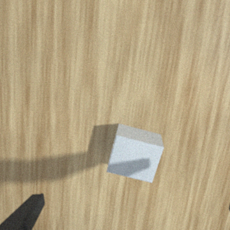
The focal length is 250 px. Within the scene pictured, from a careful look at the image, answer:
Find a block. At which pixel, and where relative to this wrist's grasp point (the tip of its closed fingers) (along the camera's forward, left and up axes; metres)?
[135, 153], offset (0.054, -0.003, 0.018)

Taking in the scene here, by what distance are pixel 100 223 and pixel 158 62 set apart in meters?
0.162

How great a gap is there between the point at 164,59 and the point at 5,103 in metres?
0.135

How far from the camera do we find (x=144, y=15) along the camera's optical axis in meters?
0.189

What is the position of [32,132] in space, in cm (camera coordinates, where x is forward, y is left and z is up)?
(22.5, 6.9, -1.5)

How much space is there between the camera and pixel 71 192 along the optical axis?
0.240m

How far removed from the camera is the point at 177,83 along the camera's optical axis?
20.2 centimetres

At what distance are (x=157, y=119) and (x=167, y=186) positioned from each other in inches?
2.58

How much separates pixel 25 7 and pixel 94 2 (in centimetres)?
5.0

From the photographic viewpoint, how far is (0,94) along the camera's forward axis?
0.218 metres

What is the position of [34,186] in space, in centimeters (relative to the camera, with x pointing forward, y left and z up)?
(24.1, 7.3, -6.5)

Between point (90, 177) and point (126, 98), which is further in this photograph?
point (90, 177)

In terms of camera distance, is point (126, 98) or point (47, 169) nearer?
point (126, 98)

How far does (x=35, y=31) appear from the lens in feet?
0.657

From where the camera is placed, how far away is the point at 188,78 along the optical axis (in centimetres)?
20.0

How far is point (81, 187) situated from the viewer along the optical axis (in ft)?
0.780

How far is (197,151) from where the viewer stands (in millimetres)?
218
